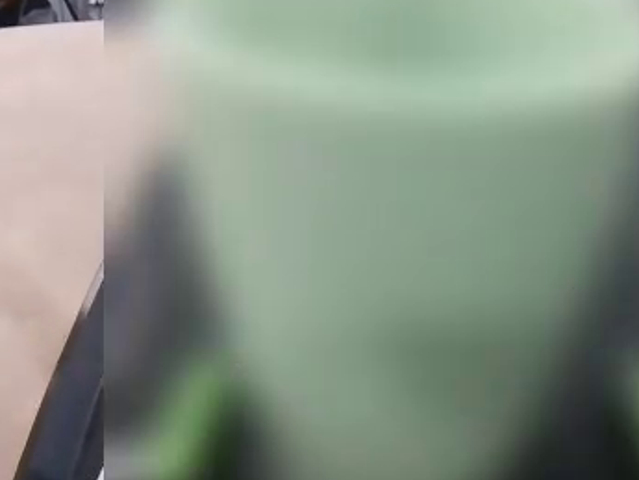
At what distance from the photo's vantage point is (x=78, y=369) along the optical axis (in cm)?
24.1

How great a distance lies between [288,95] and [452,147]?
2.2 cm

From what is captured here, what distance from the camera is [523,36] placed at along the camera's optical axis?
0.082 meters

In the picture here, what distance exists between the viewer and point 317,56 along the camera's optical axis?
85 mm

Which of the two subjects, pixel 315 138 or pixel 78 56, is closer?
pixel 315 138

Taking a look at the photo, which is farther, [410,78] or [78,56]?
[78,56]

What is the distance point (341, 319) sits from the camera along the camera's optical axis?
0.086 metres

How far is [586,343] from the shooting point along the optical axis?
0.083 m

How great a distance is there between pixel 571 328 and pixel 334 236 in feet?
0.110

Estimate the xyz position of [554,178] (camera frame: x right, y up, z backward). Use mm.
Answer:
(30, 8, -82)

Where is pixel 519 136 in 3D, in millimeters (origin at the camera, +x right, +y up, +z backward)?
(25, 13, -82)

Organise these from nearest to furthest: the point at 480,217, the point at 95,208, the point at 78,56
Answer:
the point at 480,217
the point at 95,208
the point at 78,56

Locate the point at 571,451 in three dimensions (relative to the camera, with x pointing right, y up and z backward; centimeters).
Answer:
(3.3, -2.9, -8.4)

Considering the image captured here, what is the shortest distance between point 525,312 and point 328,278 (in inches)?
1.01

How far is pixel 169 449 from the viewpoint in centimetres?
9.0

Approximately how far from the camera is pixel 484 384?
84 millimetres

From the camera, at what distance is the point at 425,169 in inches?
3.29

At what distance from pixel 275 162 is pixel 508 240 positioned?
31mm

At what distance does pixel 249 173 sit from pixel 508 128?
3.4cm

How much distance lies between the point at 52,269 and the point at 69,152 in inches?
4.33

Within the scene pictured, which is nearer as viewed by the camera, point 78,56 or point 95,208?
point 95,208

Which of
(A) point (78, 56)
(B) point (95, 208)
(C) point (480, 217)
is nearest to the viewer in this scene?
(C) point (480, 217)

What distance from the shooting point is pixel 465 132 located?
0.083 metres
